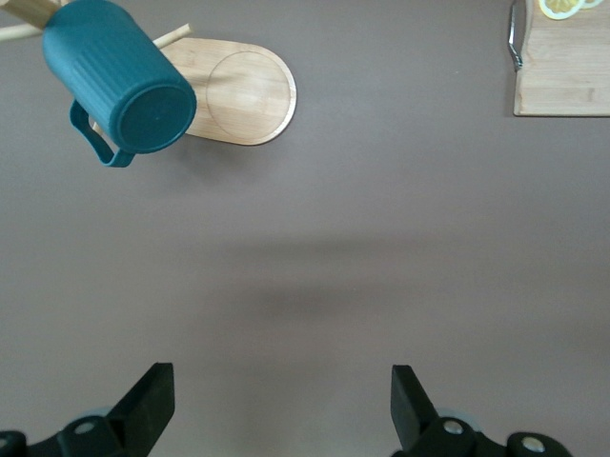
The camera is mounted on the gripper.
<question>Please report the distance between the lens and the spot at pixel 511,149. Use a full sentence.</question>
<answer>The spot at pixel 511,149 has a depth from the camera of 0.536 metres.</answer>
<question>Tell which is farther away: the spot at pixel 340,141 or the spot at pixel 156,366. Use a full sentence.</question>
<answer>Between the spot at pixel 156,366 and the spot at pixel 340,141, the one that lies farther from the camera is the spot at pixel 340,141.</answer>
<question>From the camera's point of view, is the cup at 119,80 more than 0.5 metres away?</question>
<answer>Nope</answer>
<question>is the camera less than 0.8 metres away from the spot at pixel 444,136</question>
<answer>Yep</answer>
<question>Between the spot at pixel 511,149 and the cup at 119,80, what's the distance? Use a full sentence.</question>
<answer>The distance separating the spot at pixel 511,149 and the cup at 119,80 is roughly 0.512 metres.</answer>
<question>1 metre — is the spot at pixel 500,257 closer than that to the camera?</question>
<answer>Yep</answer>
<question>I'm wondering how far the spot at pixel 156,366 is from the spot at pixel 444,136. Reply in plain English.</question>
<answer>Straight-line distance, the spot at pixel 444,136 to the spot at pixel 156,366: 0.503 metres.</answer>
